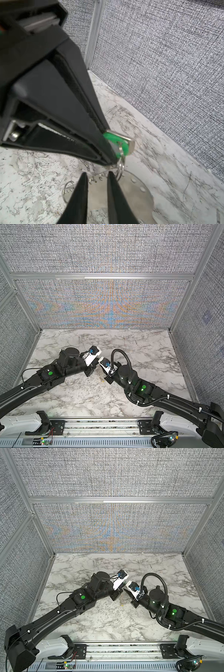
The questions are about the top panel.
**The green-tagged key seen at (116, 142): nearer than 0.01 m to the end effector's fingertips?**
Nope

